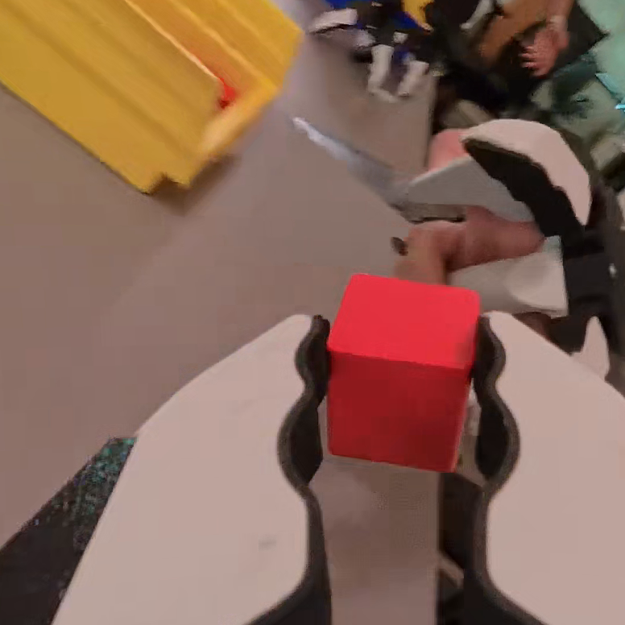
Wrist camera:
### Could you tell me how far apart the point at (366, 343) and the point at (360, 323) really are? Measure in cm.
0.7 cm or so.

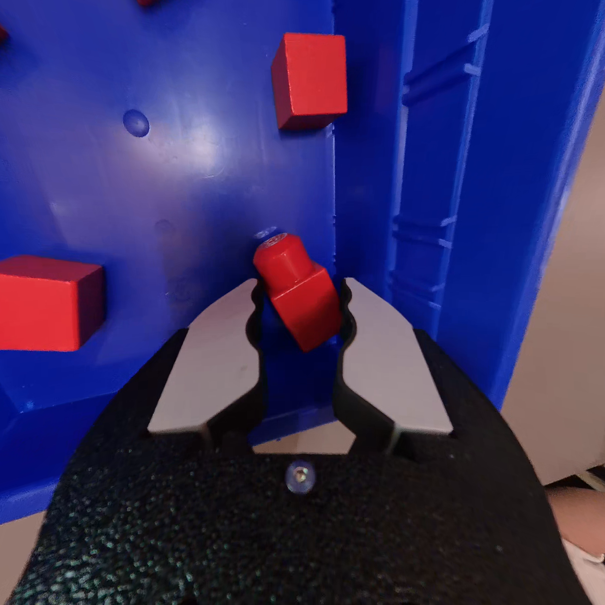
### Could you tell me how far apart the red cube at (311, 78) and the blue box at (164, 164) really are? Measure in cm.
7.3 cm or so.

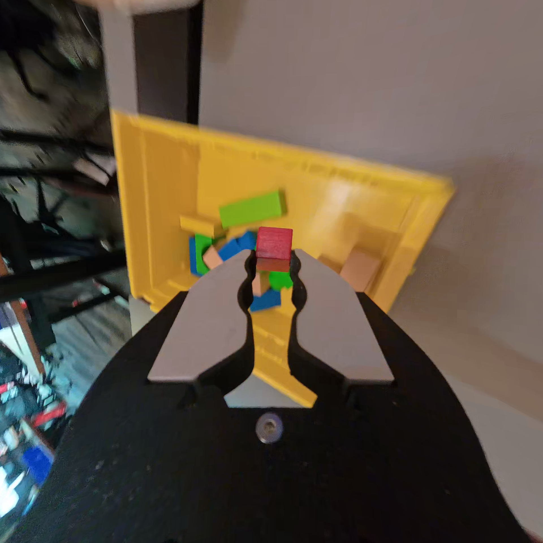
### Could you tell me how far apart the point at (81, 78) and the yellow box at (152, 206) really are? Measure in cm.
186.8 cm or so.

